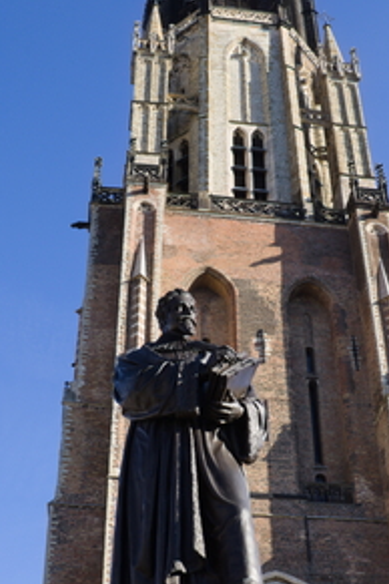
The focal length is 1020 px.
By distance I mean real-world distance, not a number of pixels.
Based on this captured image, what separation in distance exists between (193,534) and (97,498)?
20.9 metres

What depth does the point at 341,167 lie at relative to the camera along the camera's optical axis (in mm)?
35352

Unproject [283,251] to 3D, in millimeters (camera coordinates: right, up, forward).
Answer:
(2745, 1203, 31844)

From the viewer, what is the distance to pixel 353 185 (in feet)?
112

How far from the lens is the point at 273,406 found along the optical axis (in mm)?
27725

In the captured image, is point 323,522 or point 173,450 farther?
point 323,522

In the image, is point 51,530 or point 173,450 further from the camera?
point 51,530

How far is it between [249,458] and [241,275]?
2523 cm

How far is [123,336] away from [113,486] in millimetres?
4486

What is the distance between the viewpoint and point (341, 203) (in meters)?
34.5

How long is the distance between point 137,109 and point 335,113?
7071 millimetres

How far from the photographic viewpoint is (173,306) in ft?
20.6

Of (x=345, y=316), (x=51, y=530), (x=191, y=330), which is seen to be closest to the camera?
(x=191, y=330)

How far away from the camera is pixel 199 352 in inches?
237

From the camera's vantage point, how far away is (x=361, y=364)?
29.4 meters

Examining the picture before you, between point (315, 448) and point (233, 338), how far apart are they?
4118 millimetres

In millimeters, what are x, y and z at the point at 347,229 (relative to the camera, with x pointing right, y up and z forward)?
(4859, 1932, 32874)

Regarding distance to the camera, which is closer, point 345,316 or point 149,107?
point 345,316

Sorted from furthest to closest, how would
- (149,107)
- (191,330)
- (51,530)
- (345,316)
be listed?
1. (149,107)
2. (345,316)
3. (51,530)
4. (191,330)

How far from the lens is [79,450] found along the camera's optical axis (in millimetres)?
26490

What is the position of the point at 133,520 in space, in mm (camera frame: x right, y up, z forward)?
(-333, -1235, 5440)

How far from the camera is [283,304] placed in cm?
3053

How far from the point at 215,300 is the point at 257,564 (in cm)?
2611
